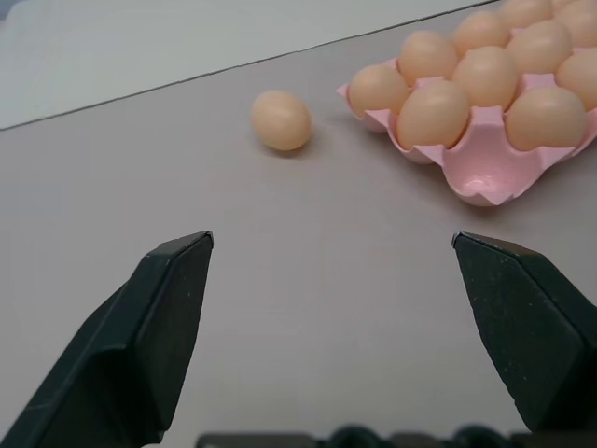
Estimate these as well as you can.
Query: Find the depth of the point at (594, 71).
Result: 20 centimeters.
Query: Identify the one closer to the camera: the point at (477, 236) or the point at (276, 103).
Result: Should be the point at (477, 236).
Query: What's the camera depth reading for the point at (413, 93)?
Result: The depth is 22 centimeters.
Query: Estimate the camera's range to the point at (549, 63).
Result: About 22 centimeters.
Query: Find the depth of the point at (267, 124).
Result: Its depth is about 24 centimeters.
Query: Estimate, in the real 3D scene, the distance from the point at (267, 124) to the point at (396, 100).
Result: Just about 8 centimeters.
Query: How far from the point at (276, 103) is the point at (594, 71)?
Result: Close to 18 centimeters.
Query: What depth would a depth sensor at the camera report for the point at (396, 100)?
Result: It's 23 centimeters away.
